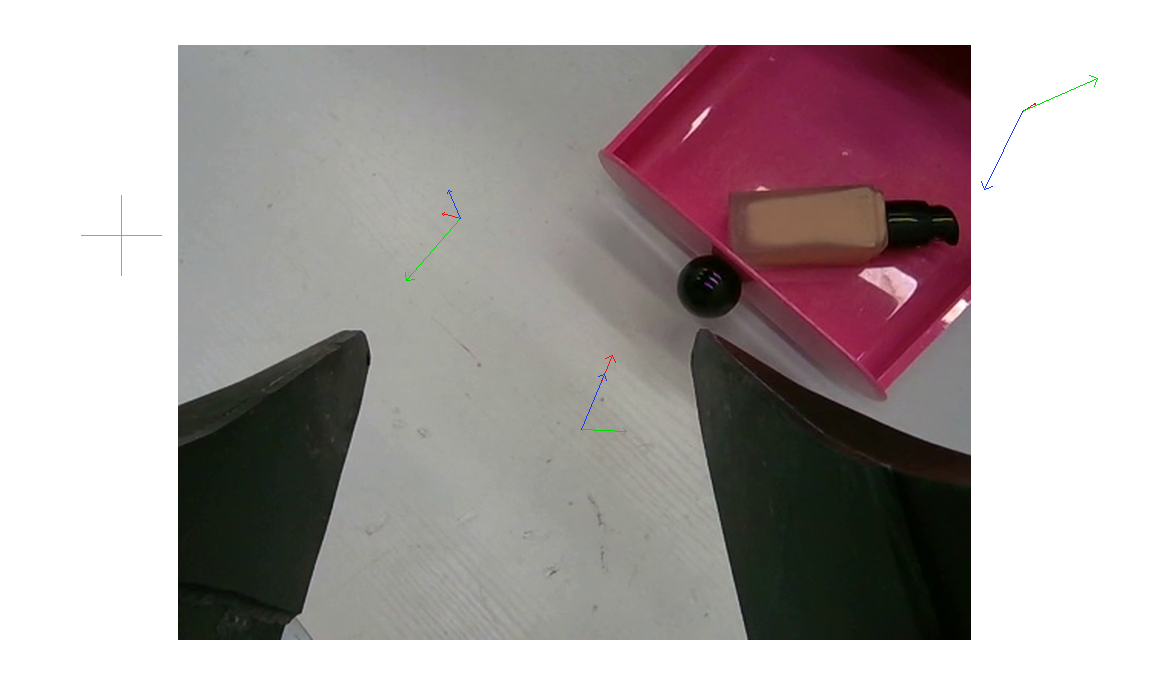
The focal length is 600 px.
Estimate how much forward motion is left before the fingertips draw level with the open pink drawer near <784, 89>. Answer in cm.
20.5 cm or so.
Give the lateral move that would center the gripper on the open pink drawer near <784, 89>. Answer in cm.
Roughly 13.0 cm to the right.
